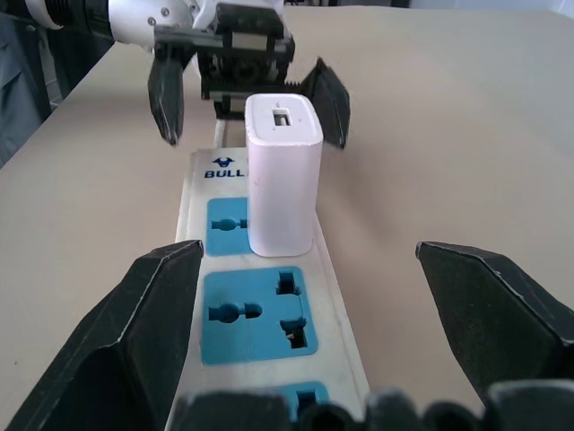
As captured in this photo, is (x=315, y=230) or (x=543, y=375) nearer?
(x=543, y=375)

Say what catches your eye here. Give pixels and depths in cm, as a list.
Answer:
- charger [282,171]: 11.6 cm

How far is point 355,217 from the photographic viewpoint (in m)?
0.206

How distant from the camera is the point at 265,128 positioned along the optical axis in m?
0.117

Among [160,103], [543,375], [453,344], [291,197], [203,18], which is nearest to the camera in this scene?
[543,375]

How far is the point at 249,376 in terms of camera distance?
102 mm

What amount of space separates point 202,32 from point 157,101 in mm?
55

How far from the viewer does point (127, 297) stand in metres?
0.064

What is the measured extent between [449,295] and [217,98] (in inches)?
6.62

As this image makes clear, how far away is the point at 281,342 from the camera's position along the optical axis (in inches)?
4.35

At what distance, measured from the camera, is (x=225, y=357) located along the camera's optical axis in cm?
10.6

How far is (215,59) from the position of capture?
19.7 centimetres

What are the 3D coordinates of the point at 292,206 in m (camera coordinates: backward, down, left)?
(-0.123, -0.003, -0.004)

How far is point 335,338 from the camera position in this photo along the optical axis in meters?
0.113

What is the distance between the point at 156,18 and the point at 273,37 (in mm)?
108

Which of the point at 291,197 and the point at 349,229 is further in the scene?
the point at 349,229

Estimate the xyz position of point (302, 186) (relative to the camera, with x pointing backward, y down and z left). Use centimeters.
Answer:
(-11.9, -1.0, -0.7)

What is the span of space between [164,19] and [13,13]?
0.129 m
